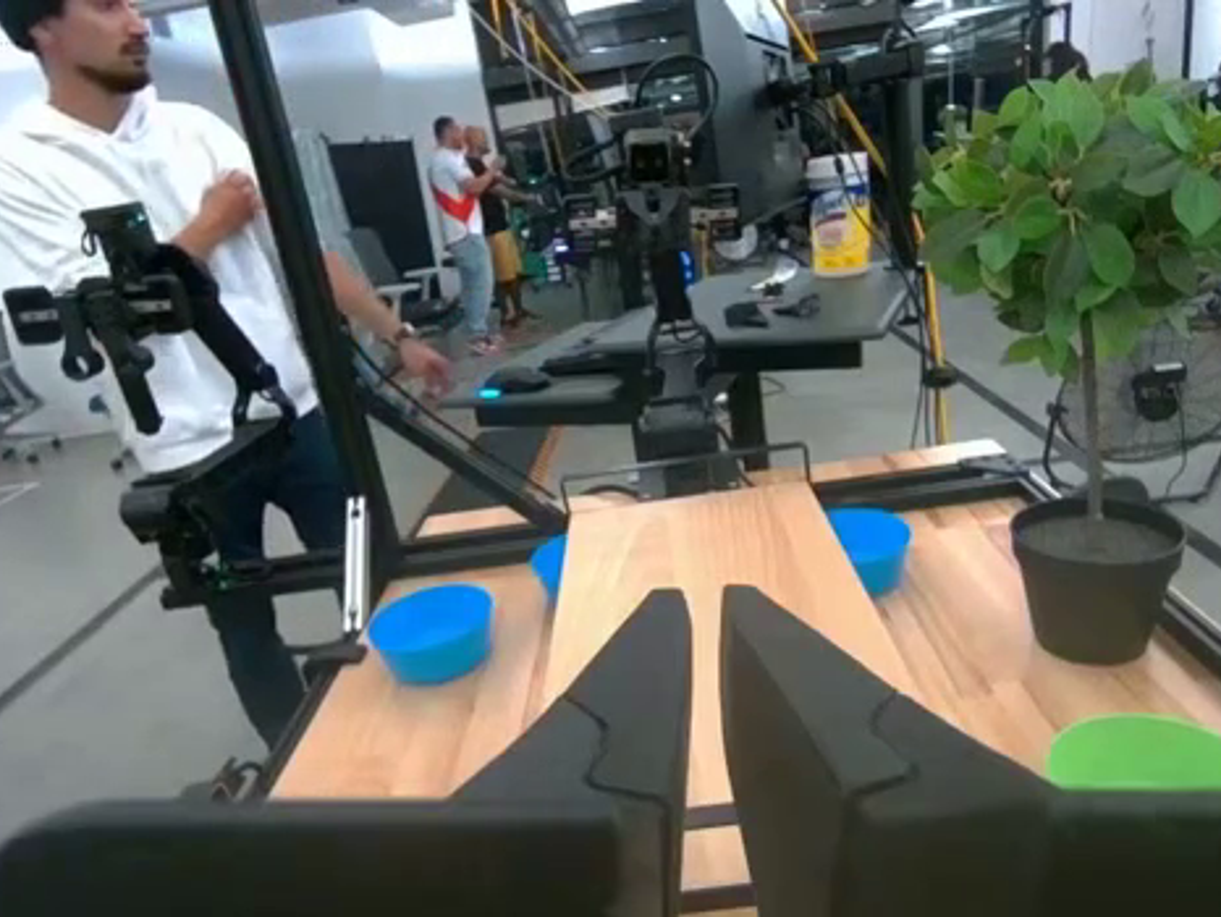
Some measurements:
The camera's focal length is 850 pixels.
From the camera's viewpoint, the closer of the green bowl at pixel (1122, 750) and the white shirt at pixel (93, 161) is the green bowl.
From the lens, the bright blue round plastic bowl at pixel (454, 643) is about 29.6 inches away.
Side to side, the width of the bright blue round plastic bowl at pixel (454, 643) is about 4.2 inches.
